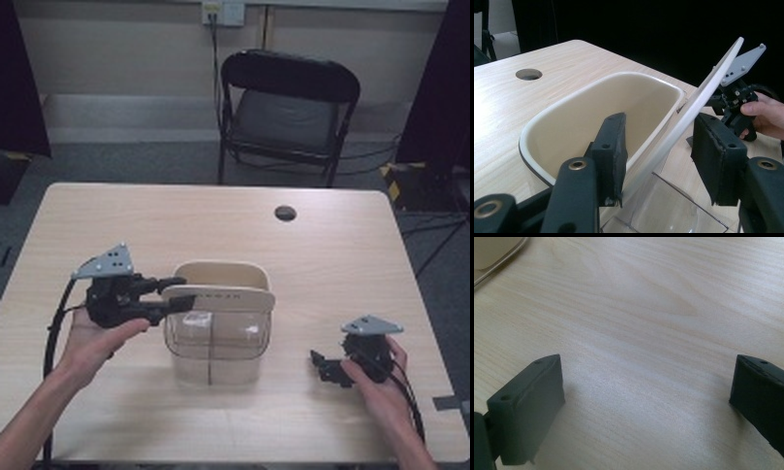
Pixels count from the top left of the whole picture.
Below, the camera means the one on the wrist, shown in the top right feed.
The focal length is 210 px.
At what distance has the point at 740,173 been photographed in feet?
0.230

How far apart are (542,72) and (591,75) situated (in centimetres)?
10.7

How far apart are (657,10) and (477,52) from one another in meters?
0.834

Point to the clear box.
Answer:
[667, 208]

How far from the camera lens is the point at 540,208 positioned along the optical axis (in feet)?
0.216

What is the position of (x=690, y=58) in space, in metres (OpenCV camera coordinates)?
(0.296, -0.277, 0.992)

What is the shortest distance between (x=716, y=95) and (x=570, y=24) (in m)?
1.229

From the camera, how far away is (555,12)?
136.6 cm

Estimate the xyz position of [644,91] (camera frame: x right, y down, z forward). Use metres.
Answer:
(0.018, -0.027, 0.231)

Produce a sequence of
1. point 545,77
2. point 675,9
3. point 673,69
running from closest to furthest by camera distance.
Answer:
point 545,77
point 675,9
point 673,69

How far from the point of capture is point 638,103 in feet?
0.776

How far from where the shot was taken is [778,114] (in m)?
0.305

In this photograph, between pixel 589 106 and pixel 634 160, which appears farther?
pixel 589 106

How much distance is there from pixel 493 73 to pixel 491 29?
5.049 ft

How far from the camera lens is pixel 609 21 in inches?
45.95

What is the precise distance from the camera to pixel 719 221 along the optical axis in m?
0.256

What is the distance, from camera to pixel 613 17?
113.9cm

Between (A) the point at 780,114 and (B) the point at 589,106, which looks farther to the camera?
(A) the point at 780,114
